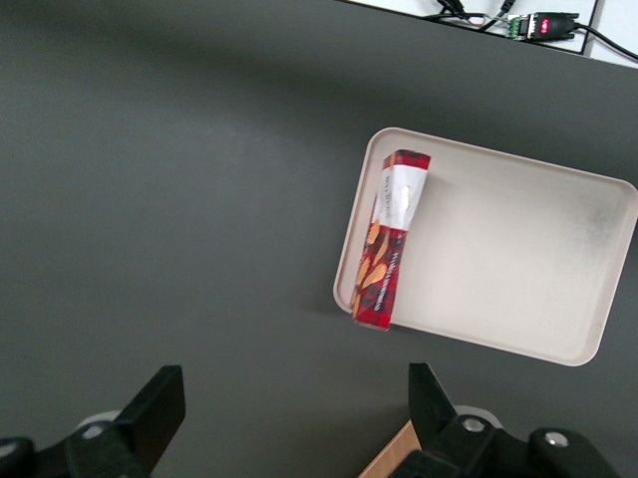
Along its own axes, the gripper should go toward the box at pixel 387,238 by 9.1 cm right and 1.0 cm up.
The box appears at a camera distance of 45.7 cm.
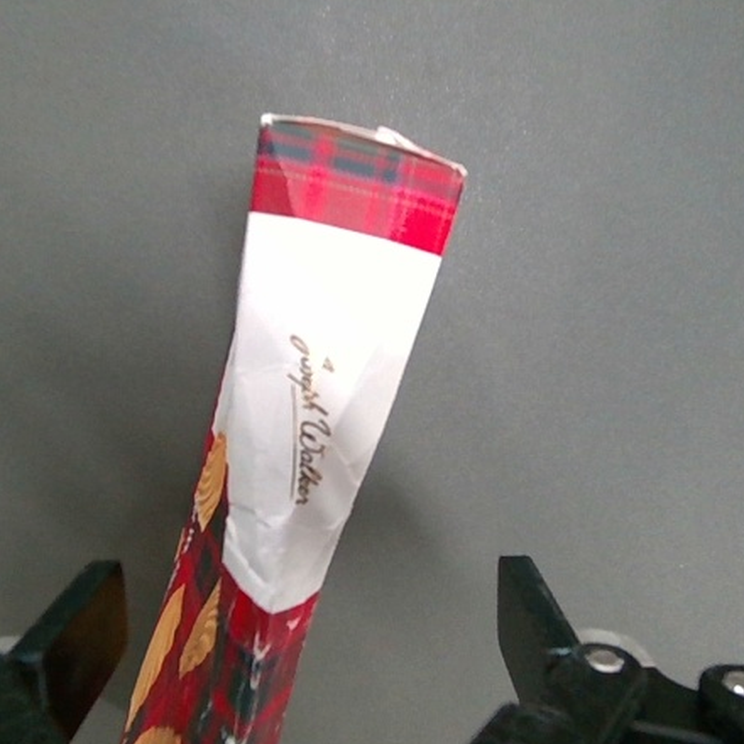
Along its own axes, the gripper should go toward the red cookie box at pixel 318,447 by 0.4 cm right and 3.7 cm up.
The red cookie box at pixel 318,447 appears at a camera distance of 13.7 cm.
